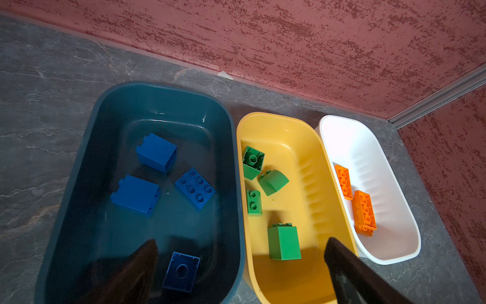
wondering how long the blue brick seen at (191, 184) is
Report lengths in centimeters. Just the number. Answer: 4.7
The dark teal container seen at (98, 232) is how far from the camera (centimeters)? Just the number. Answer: 19.0
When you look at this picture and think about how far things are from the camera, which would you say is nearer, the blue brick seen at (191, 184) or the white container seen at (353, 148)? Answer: blue brick
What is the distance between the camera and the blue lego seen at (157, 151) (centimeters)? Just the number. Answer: 22.5
